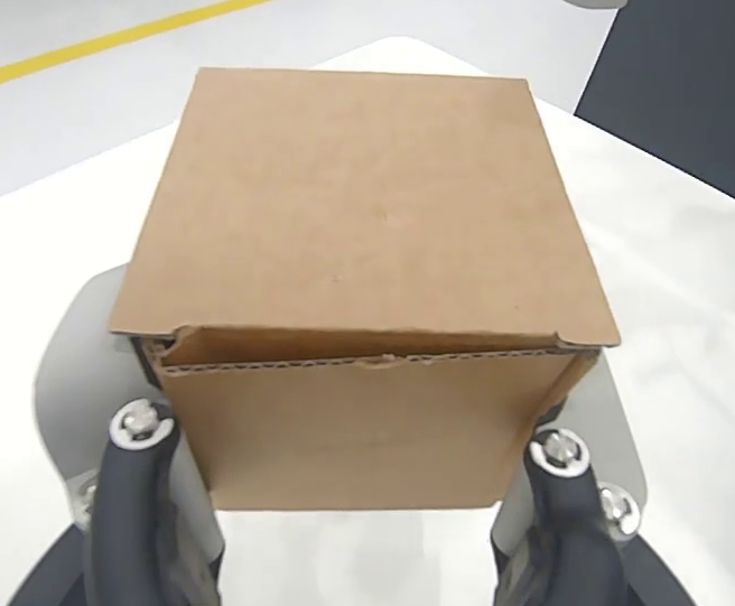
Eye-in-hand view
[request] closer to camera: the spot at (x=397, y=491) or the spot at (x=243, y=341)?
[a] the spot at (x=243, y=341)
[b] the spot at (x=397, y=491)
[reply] [a] the spot at (x=243, y=341)
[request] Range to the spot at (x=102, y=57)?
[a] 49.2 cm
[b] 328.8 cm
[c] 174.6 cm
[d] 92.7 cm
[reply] [c] 174.6 cm
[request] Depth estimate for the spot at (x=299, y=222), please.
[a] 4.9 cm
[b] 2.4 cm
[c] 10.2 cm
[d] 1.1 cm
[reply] [c] 10.2 cm
